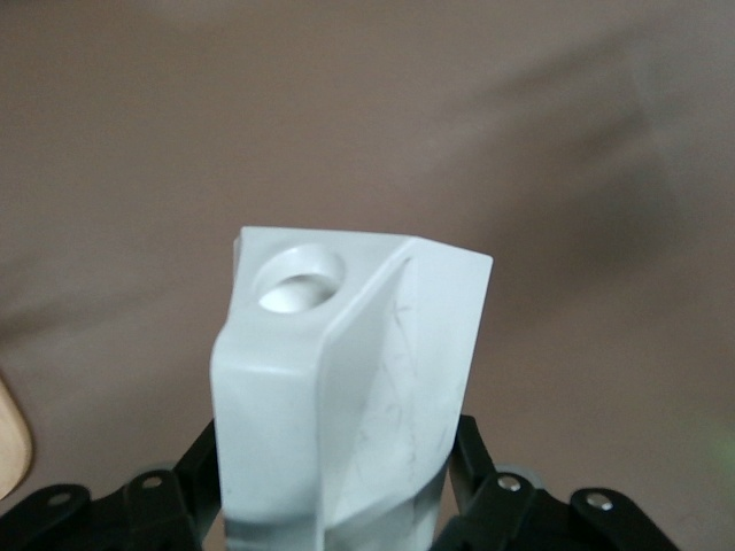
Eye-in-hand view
Judging by eye, the cup at x=345, y=390 is 0.10 m from the camera.
Relative to the camera, the spot at x=140, y=105 sits at a depth of 0.50 m.
Comparing the spot at x=655, y=372 and the spot at x=503, y=484, the smaller distance from the camera belongs to the spot at x=503, y=484.
